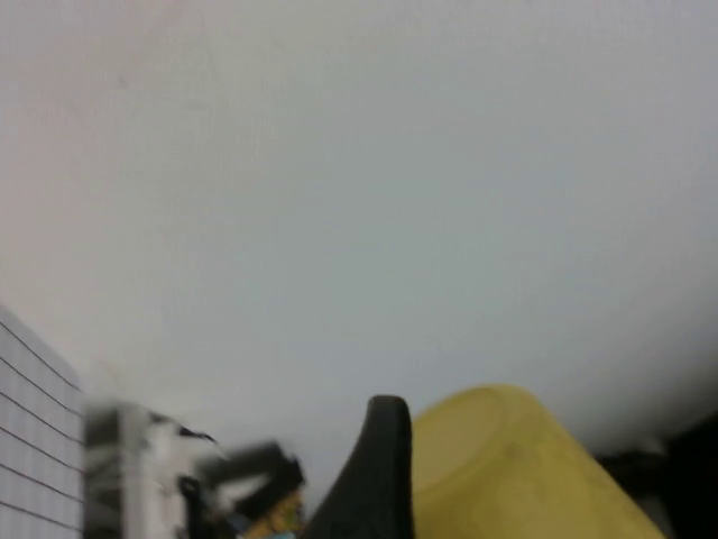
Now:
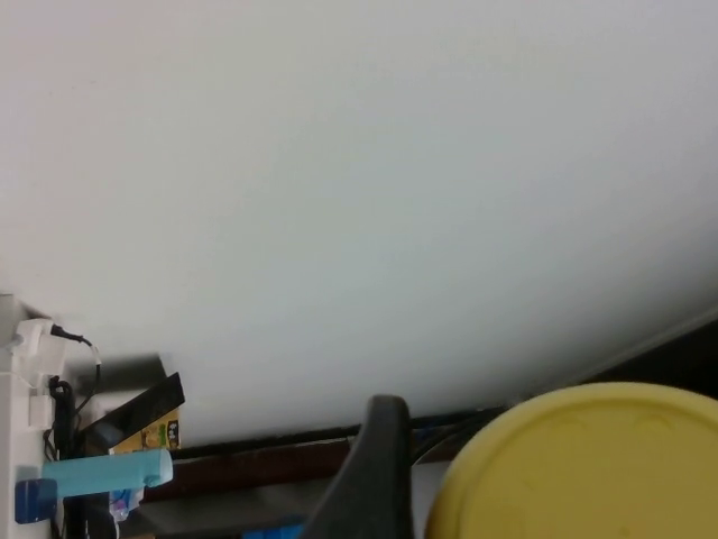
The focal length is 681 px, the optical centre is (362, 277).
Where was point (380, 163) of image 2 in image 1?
[459, 227]
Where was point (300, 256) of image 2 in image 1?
[395, 327]
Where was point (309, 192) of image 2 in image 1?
[393, 266]
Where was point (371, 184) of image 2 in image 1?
[453, 248]
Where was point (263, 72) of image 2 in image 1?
[334, 167]
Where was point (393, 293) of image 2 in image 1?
[493, 348]
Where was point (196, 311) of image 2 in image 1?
[304, 393]
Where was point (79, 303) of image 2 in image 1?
[196, 402]
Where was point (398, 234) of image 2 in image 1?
[488, 290]
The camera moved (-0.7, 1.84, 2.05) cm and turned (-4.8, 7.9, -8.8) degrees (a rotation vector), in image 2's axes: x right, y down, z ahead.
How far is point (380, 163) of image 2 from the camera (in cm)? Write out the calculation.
In image 1: (459, 227)
Lens distortion: small
Without the rotation = (459, 227) rotated by (4.8, -7.9, 8.8) degrees = (376, 178)
Shift in y = 178 - 163 = 15 px
Pixels from centre = 178 - 277 = -99 px
Depth = (focal length * move down - pixels from centre * move ahead) / shift = (681 * 1.84 - (-99) * 2.05) / 15 = (1253.04 - (-202.95)) / 15 = 1455.99 / 15 = 97.1 cm
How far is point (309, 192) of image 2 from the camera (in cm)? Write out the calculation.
In image 1: (393, 266)
Lens distortion: small
Without the rotation = (393, 266) rotated by (4.8, -7.9, 8.8) degrees = (305, 206)
Shift in y = 206 - 192 = 14 px
Pixels from centre = 206 - 277 = -71 px
Depth = (focal length * move down - pixels from centre * move ahead) / shift = (681 * 1.84 - (-71) * 2.05) / 14 = (1253.04 - (-145.55)) / 14 = 1398.59 / 14 = 99.9 cm
